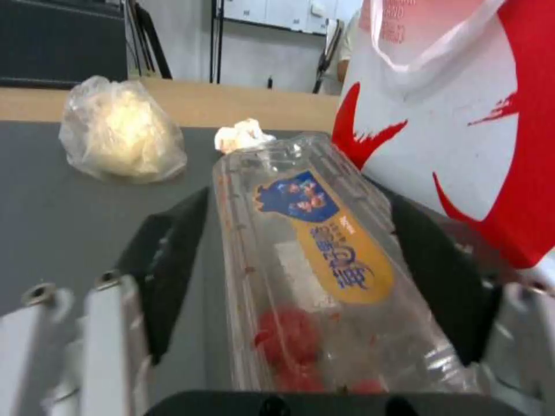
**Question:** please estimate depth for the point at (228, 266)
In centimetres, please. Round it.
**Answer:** 20

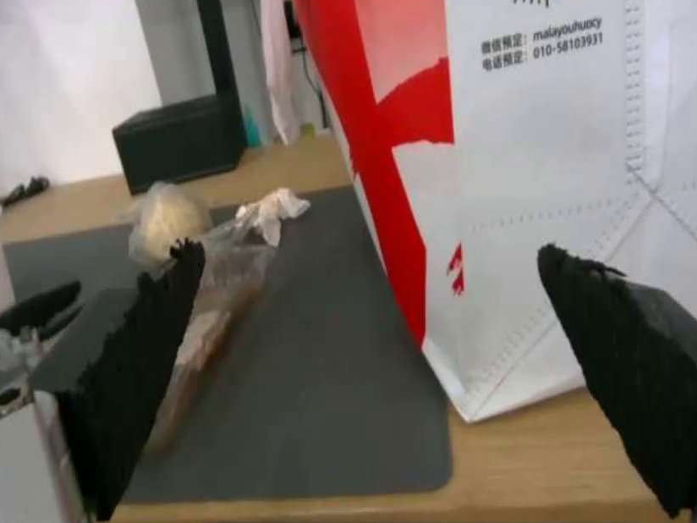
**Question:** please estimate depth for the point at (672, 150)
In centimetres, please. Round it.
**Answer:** 21

